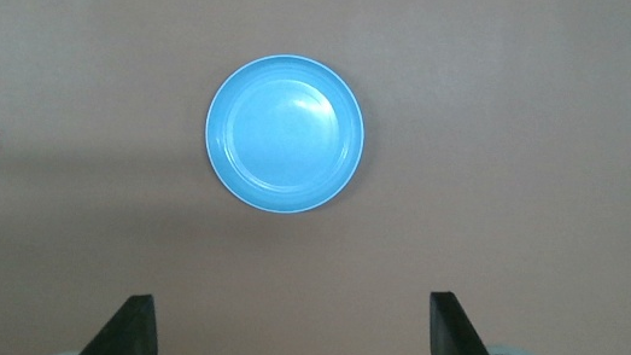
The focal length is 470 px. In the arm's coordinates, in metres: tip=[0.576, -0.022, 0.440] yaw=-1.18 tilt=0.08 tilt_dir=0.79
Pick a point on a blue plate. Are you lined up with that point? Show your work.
Blue plate: at (284, 134)
Where the gripper would land: (324, 162)
Offset right in the image ≈ -0.051 m
Offset up in the image ≈ 0.035 m
Image right, in the arm's axes = (cos(yaw), sin(yaw)) = (cos(-1.18), sin(-1.18)) = (0.381, -0.925)
Image up, in the arm's axes = (-sin(yaw), cos(yaw)) = (0.925, 0.381)
Move = offset right × image right + offset up × image up = -0.051 × (0.381, -0.925) + 0.035 × (0.925, 0.381) = (0.013, 0.061) m
Target = tip + move = (0.576, -0.022) + (0.013, 0.061) = (0.589, 0.039) m
Length of the move = √(0.013² + 0.061²) = 0.062 m
Lined up (within 0.02 m)? 0.062 ≥ 0.02, so no
